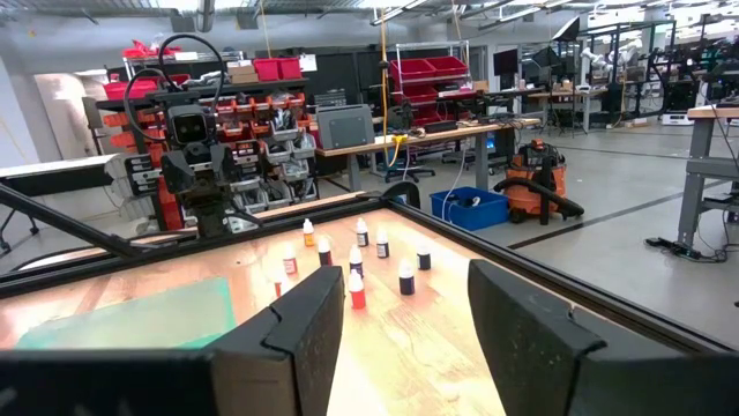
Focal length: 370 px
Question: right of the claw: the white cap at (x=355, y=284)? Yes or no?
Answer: no

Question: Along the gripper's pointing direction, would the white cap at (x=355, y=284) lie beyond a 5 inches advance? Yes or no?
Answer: yes

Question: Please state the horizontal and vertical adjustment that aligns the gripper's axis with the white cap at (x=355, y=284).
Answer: 1.2 inches left, 7.4 inches down

